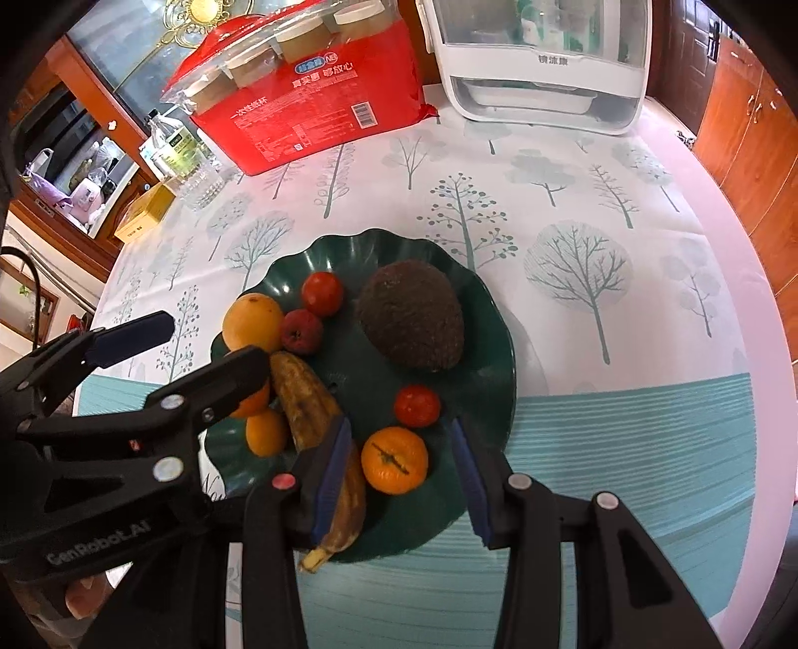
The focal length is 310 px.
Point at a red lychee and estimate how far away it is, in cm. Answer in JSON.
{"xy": [300, 331], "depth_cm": 20.8}
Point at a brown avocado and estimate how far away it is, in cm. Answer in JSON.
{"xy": [412, 315], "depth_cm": 16.6}
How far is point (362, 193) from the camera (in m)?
0.293
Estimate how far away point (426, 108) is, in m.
0.323
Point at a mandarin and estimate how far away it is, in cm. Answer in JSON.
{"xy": [394, 460], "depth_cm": 15.5}
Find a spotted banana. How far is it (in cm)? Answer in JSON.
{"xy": [309, 400], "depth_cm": 17.8}
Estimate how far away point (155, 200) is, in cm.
42.4
